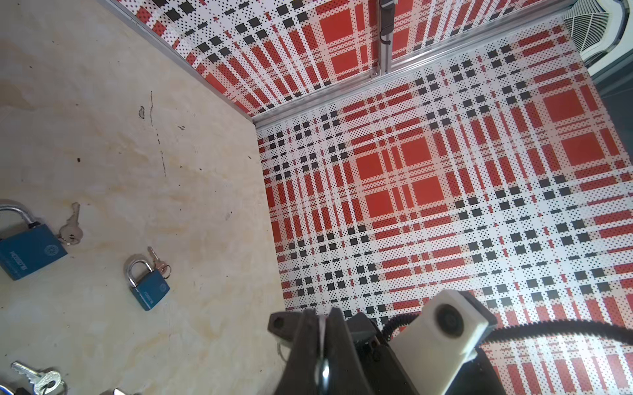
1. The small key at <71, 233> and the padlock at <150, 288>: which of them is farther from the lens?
The padlock.
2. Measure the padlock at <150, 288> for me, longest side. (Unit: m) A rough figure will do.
0.06 m.
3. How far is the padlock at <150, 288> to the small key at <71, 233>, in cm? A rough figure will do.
10 cm.
